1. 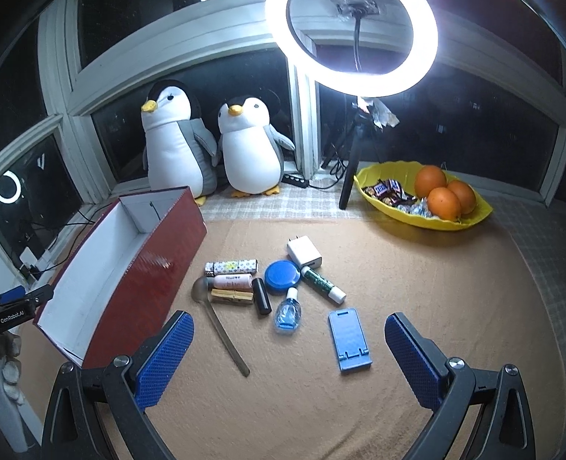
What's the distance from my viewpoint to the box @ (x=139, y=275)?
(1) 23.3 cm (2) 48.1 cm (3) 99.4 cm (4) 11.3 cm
1
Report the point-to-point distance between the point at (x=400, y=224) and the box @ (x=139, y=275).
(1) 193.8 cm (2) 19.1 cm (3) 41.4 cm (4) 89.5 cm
3
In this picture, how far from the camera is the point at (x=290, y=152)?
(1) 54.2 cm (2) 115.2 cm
1
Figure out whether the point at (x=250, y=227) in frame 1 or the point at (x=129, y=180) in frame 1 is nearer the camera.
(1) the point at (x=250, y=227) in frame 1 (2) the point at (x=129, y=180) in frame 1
1
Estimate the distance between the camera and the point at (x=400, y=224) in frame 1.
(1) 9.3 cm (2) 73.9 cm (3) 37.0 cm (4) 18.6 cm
3
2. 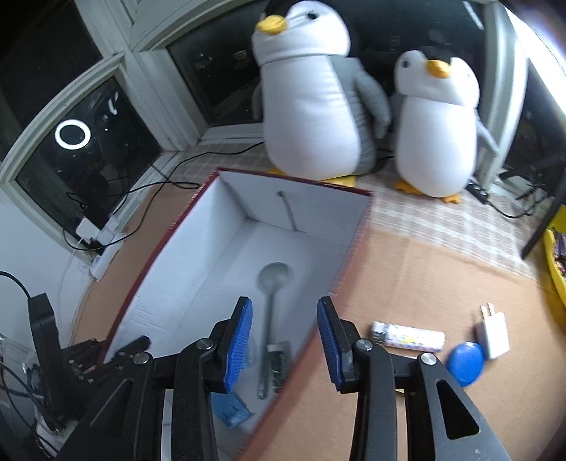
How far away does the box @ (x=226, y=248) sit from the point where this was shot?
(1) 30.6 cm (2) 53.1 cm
1
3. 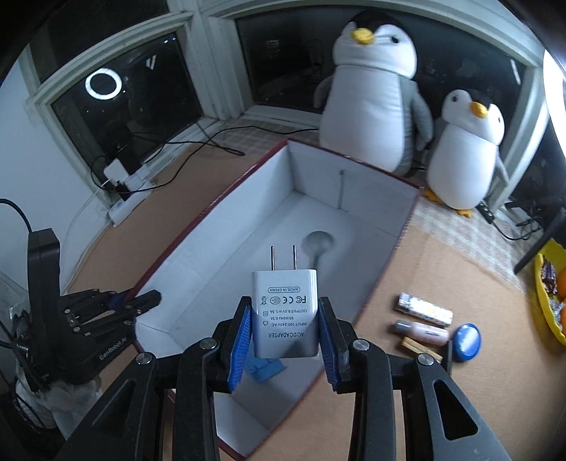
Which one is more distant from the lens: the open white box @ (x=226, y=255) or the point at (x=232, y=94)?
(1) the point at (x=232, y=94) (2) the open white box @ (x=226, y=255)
1
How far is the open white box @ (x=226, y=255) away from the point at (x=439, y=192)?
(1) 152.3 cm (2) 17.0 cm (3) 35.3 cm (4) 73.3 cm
3
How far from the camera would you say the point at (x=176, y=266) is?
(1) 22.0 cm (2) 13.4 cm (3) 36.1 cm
1
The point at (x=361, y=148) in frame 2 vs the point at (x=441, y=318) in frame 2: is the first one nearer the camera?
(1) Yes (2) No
2
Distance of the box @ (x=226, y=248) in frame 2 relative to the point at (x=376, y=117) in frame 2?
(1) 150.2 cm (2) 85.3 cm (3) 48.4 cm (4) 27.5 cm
4
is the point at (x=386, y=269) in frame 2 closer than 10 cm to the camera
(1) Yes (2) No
2
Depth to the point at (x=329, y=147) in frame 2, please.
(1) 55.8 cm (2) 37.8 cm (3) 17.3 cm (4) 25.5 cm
4
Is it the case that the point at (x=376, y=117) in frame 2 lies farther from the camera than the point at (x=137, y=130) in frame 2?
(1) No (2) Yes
1
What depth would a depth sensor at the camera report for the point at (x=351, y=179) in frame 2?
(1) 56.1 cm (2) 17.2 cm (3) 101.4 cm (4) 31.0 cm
4
